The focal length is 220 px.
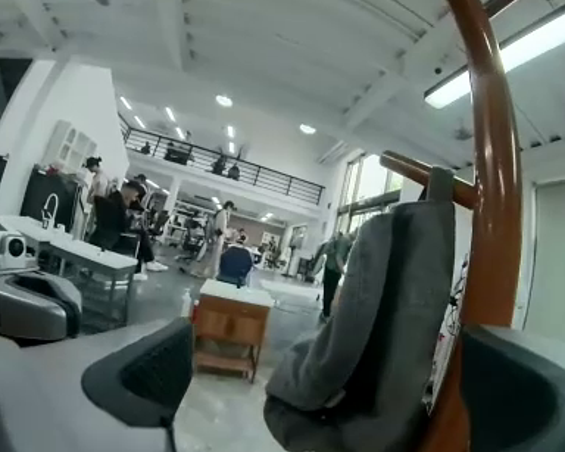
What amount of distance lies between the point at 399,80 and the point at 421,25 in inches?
18.03

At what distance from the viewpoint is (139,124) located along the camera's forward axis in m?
6.069

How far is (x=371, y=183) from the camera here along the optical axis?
16.559 ft

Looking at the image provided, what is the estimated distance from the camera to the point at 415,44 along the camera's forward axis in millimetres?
1189

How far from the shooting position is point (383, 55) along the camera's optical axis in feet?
4.646

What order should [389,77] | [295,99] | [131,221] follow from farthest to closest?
[131,221]
[295,99]
[389,77]

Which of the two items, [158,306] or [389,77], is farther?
[158,306]

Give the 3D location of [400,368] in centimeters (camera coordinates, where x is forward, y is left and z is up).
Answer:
(10.3, -6.4, -8.2)

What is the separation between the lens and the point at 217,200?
6101 mm

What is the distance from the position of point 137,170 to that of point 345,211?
5948 mm

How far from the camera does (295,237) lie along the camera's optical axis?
6084mm

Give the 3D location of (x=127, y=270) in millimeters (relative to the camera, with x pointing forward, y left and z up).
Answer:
(1816, 1388, -396)

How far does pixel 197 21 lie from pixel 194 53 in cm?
47.0

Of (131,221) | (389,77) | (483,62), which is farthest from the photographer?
(131,221)

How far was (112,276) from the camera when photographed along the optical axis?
5.315 feet

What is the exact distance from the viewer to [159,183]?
6.036m

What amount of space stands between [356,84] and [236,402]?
2999 mm

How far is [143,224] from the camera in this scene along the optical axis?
2802 mm

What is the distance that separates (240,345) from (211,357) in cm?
39.3

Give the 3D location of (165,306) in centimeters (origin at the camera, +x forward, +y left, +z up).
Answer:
(242.6, 136.8, -93.4)

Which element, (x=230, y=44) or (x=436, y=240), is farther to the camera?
(x=230, y=44)

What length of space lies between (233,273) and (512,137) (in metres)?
3.014

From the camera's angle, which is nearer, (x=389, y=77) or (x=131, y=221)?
(x=389, y=77)
